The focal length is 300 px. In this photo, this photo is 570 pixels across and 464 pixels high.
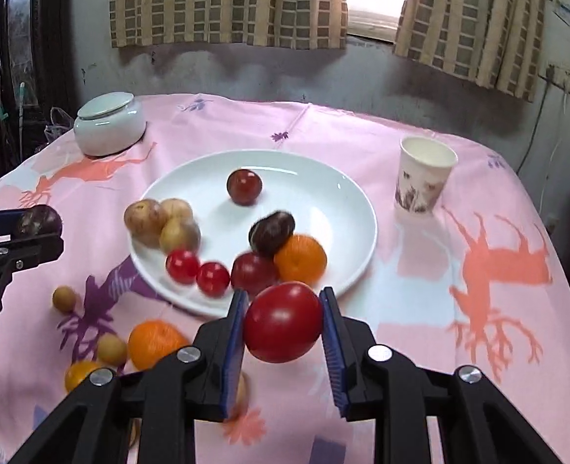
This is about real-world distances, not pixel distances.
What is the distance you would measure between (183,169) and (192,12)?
86.7cm

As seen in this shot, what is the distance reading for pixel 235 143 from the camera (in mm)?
459

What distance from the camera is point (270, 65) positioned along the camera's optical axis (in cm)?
94.2

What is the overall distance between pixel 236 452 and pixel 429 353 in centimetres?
16.9

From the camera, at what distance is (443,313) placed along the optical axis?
0.24 meters

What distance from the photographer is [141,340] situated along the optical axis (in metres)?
0.19

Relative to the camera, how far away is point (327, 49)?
0.85m

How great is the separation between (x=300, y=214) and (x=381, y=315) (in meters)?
0.15

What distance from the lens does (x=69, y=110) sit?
48.47 inches

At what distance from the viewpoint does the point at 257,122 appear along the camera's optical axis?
51.8 centimetres

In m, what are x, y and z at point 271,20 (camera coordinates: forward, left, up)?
(0.715, 0.038, 0.603)

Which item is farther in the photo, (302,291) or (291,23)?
(291,23)

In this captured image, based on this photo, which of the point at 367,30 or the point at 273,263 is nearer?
the point at 273,263

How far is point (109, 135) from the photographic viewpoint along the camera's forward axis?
1.381 ft

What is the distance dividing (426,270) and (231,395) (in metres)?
0.27

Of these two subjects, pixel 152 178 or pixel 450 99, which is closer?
pixel 152 178

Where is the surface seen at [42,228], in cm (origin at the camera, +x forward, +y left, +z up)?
(14.6, 15.3, 0.0)
